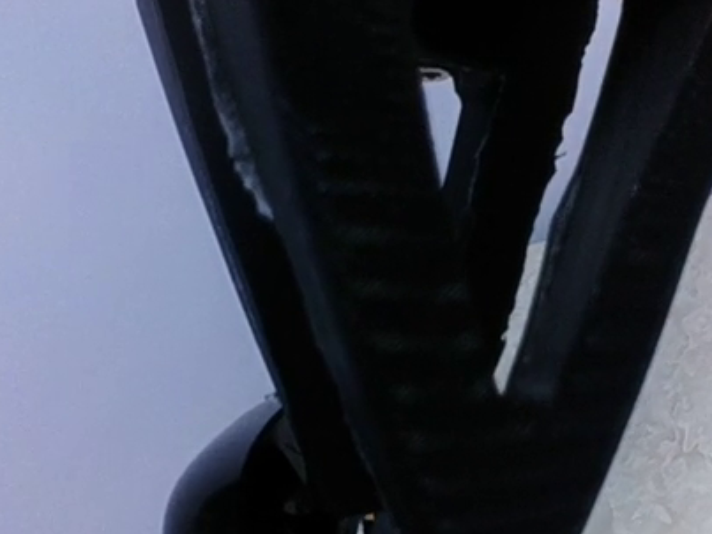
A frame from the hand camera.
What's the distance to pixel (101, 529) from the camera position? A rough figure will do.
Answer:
0.61 metres
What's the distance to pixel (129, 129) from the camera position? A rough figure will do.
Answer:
0.74 metres
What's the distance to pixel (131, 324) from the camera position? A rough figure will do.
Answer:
0.69 metres
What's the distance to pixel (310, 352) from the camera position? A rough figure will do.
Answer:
0.07 metres
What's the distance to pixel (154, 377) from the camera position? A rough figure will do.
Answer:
0.69 metres
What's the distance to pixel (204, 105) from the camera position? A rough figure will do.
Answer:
0.06 metres
